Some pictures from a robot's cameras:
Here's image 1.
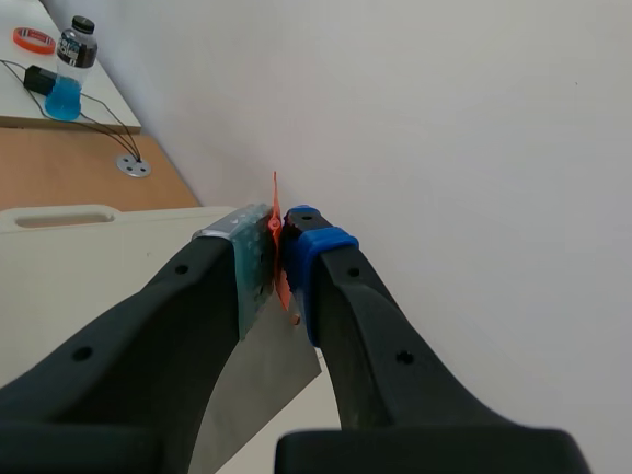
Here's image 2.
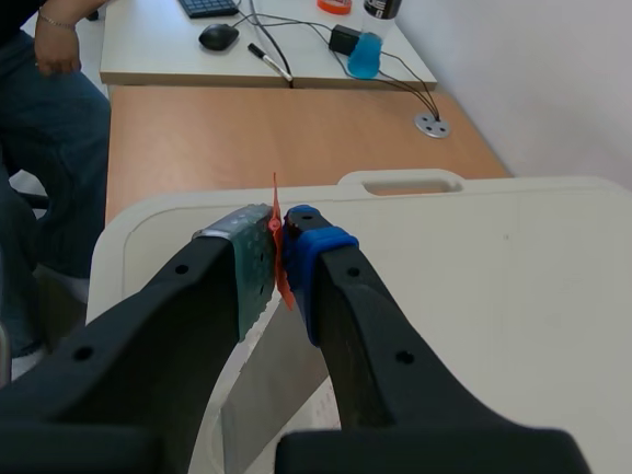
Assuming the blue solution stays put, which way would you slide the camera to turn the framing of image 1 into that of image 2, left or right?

Left

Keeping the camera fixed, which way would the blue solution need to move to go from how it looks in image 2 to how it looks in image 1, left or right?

Left

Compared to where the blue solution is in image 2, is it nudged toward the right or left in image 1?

Left

